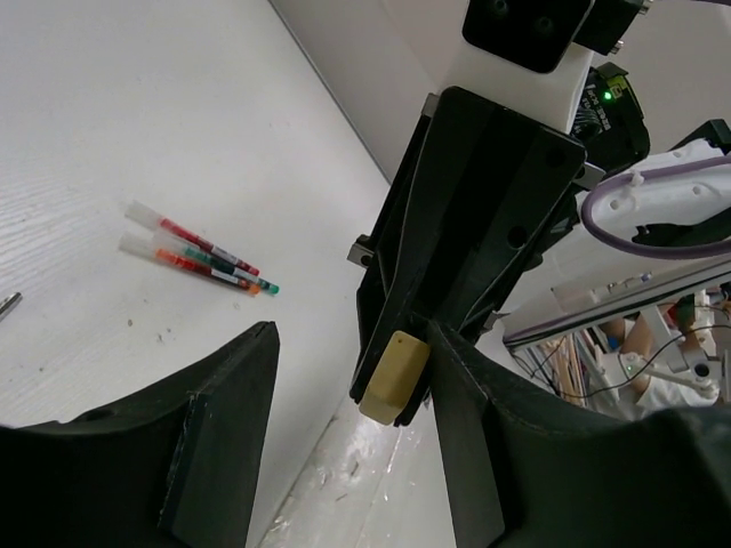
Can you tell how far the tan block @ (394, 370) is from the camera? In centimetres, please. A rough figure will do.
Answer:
Roughly 13 centimetres from the viewpoint.
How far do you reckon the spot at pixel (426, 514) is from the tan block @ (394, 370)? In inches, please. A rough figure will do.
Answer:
Looks like 19 inches.
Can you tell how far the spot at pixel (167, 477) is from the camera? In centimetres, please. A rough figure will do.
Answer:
The camera is 7 centimetres from the spot at pixel (167, 477).
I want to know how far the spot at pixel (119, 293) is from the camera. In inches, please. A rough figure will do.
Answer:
It's roughly 14 inches from the lens.
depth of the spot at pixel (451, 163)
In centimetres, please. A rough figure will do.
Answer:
17 centimetres from the camera.
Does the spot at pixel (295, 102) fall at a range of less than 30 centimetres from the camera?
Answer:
No
